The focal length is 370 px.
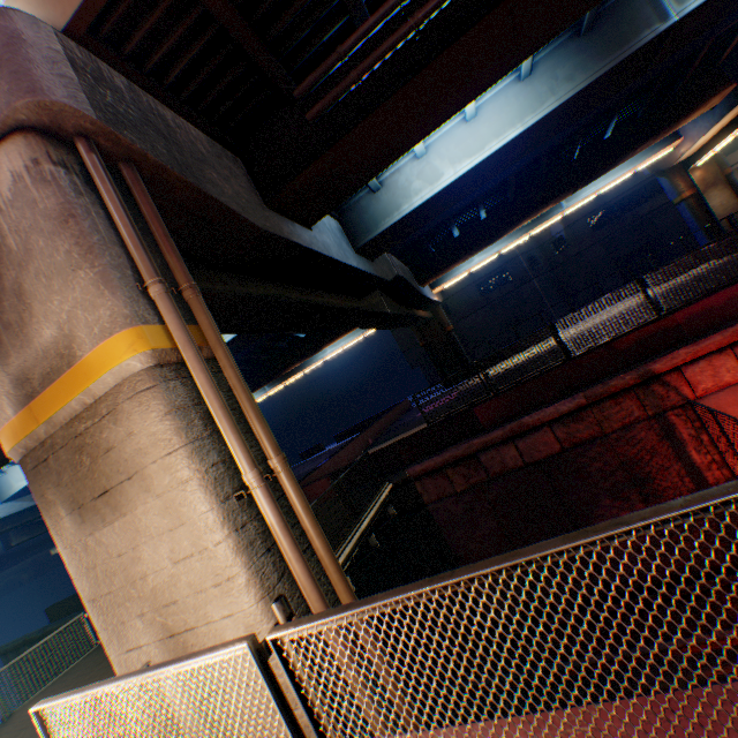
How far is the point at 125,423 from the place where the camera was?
4422 millimetres

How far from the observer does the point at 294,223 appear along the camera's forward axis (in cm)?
919

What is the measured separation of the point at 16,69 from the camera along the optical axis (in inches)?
169

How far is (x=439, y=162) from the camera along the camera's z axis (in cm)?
1194

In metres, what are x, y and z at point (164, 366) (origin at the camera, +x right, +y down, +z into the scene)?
(-2.52, -0.04, 4.54)

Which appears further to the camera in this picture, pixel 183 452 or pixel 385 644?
pixel 385 644

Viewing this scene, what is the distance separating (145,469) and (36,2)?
6.55 metres

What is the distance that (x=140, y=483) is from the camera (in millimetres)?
4453

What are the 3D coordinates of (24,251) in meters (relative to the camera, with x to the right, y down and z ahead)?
(-4.27, -1.45, 4.58)

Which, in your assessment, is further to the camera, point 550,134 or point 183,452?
point 550,134

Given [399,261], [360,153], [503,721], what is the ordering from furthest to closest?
[399,261]
[360,153]
[503,721]

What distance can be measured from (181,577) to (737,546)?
13.8m

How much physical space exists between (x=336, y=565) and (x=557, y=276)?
45.0m

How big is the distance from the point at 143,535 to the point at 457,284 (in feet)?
139

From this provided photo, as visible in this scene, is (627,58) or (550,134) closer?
(627,58)

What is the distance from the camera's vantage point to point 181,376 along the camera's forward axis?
4684 millimetres

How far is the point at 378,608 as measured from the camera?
5.42 feet

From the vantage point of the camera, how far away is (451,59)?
22.5ft

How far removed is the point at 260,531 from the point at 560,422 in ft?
31.9

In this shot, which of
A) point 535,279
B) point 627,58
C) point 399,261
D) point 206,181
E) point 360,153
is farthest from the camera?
point 535,279

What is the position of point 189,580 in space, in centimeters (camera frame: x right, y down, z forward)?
(-212, 250, 436)

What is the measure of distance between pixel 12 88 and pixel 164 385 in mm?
3853

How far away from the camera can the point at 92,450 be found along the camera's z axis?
4664mm
